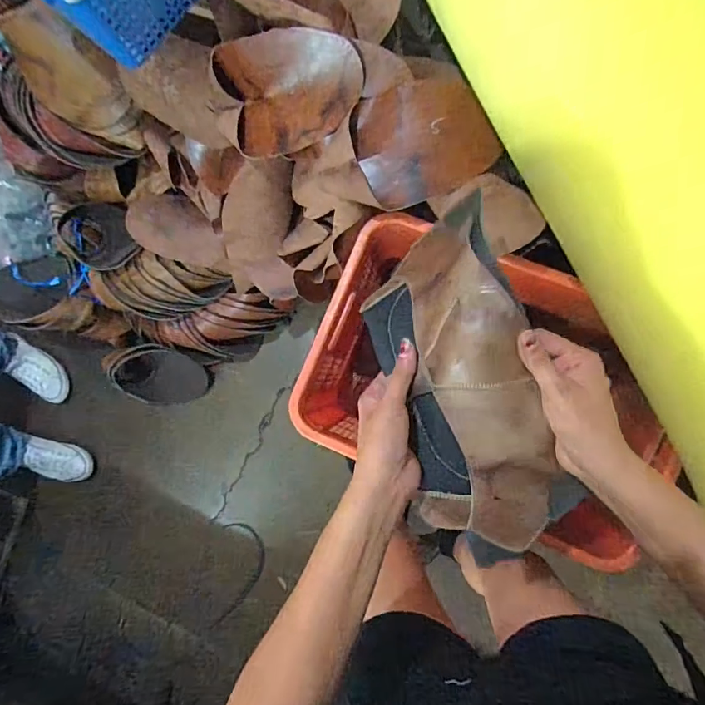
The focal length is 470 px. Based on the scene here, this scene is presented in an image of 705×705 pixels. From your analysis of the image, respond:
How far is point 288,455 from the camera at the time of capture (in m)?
1.311

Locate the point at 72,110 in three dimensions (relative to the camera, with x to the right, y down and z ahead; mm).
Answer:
(-540, -466, 898)

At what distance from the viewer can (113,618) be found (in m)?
1.228

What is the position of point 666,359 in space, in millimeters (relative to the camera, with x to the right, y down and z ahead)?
(735, 17, 1089)

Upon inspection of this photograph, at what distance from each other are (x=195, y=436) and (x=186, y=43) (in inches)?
37.44

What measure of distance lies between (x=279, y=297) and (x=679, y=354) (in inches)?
35.72

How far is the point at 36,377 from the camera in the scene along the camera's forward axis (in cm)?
128.2

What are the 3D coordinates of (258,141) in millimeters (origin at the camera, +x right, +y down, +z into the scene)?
(-146, -328, 725)

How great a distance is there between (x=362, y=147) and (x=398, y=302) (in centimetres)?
30.3

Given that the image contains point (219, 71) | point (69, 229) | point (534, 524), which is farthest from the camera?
point (69, 229)

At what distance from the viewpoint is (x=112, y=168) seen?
39.81 inches

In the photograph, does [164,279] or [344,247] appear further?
[164,279]

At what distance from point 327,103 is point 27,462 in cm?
121.0

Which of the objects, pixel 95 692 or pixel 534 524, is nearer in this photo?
pixel 534 524

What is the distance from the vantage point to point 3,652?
3.616ft

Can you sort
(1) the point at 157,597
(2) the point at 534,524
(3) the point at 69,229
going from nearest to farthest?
(2) the point at 534,524, (3) the point at 69,229, (1) the point at 157,597

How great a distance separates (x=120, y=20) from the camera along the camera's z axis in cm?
58.7

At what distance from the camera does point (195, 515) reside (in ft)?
4.269

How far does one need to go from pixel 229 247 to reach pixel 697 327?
39.06 inches

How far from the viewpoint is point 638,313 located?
3.604 feet

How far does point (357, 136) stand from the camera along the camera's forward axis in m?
0.653

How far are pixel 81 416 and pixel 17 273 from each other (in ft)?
1.347

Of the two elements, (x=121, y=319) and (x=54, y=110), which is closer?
(x=54, y=110)
